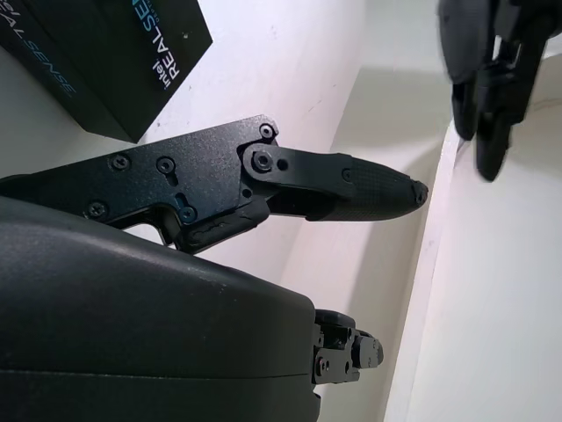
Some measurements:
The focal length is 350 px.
Along the viewing direction, how far away is the surface at <398, 65>?
39.9 in.
Camera-to-box near <113, 61> range?
6.8 in.
What's the distance to the surface at <333, 290> from the camera position?
31.8 in.
From this vantage point, how far off is the surface at <502, 183>?
33.8 in.
How much distance separates the camera from the surface at <240, 98>?
15.1 in.
Please determine how far apart the surface at <333, 290> and the box near <113, 61> are.
28.1 in.
